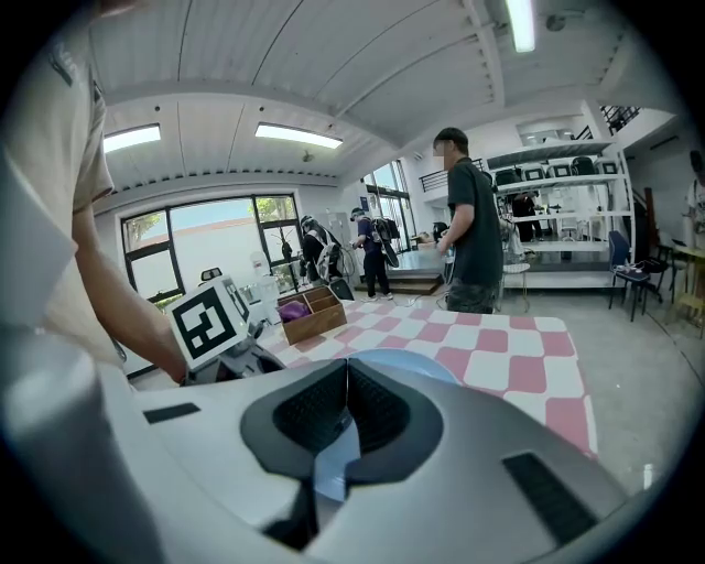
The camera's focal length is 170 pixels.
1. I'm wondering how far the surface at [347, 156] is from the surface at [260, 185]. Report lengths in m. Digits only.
1.87
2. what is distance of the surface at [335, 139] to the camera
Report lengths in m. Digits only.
1.86
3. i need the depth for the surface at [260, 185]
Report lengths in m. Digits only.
2.79
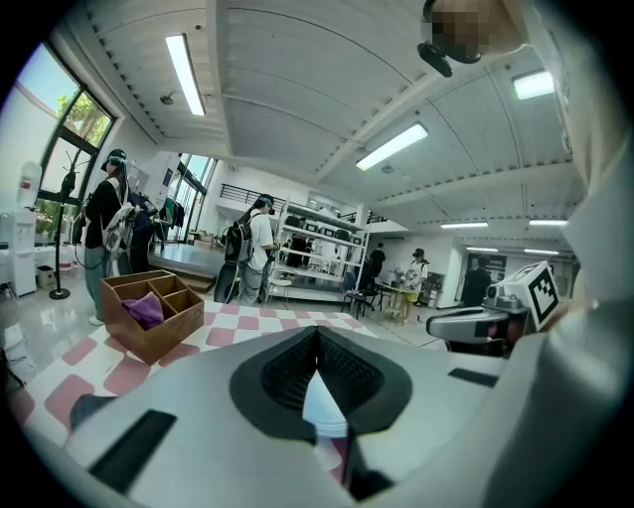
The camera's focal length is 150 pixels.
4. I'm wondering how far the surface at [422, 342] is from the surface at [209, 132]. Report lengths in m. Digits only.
5.47
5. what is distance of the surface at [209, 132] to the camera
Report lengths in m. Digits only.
2.03
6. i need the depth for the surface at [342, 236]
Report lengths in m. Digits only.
3.22
